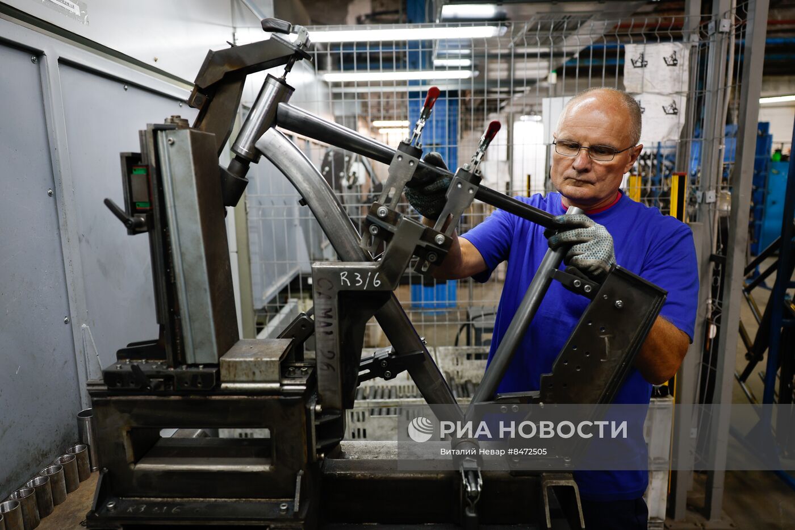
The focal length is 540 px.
closer to camera (the speckled work glove located at (584, 244) vs the man's eyeglasses located at (592, 150))	speckled work glove
point-to-point distance the metal frame tube located at (355, 252)–the metal cylinder part located at (260, 117) (inches)	9.9
Euclidean distance the man's eyeglasses located at (592, 150) to the speckled work glove located at (584, 244) (inches)	10.5
